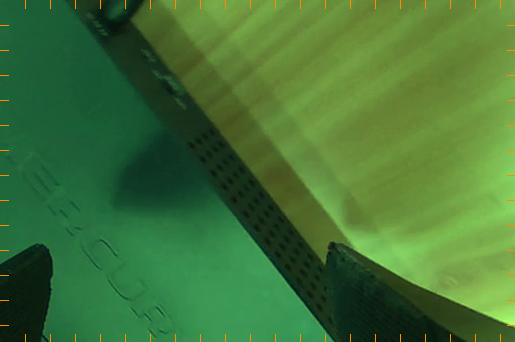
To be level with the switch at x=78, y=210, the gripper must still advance 2.3 centimetres.
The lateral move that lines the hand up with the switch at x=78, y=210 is 3.6 centimetres left.
